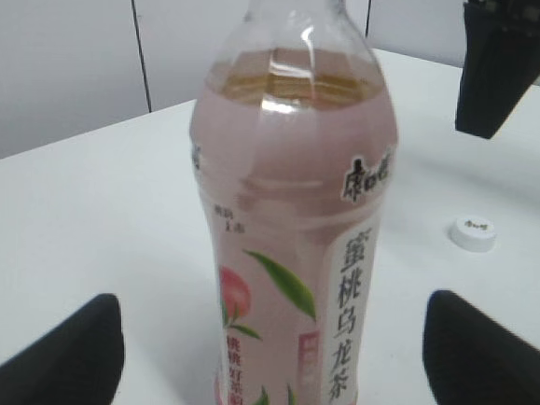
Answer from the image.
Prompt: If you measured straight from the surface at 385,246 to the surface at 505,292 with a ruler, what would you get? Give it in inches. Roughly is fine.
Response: 3

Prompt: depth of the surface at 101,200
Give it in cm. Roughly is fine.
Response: 38

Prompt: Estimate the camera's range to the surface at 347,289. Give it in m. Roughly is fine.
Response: 0.14

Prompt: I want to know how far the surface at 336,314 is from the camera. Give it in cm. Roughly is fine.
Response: 15

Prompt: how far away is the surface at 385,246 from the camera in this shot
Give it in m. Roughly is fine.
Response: 0.32

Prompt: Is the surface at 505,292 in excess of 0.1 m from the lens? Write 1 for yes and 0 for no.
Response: 1

